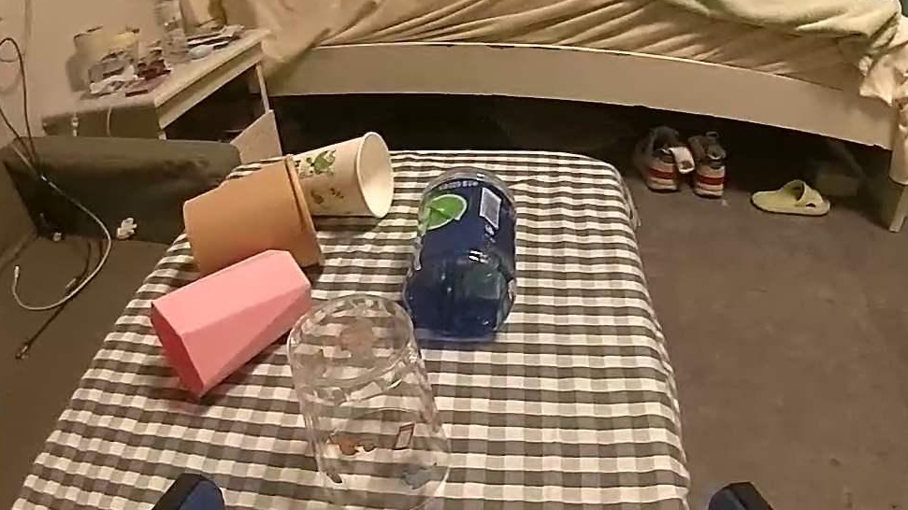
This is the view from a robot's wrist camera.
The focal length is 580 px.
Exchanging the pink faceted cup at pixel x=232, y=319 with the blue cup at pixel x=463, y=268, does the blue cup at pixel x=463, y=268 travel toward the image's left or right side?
left
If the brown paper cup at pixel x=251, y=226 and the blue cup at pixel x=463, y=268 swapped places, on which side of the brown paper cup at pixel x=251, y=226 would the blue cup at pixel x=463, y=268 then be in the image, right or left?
left
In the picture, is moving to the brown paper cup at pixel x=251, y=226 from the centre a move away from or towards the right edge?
away from
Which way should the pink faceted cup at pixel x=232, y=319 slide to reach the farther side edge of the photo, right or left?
right
